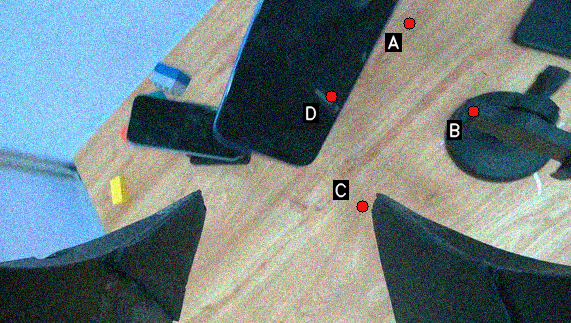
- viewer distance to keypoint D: 17.6 cm
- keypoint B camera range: 20.0 cm
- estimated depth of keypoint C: 39.3 cm
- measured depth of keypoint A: 42.6 cm
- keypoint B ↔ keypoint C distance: 21.7 cm
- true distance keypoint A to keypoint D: 33.6 cm
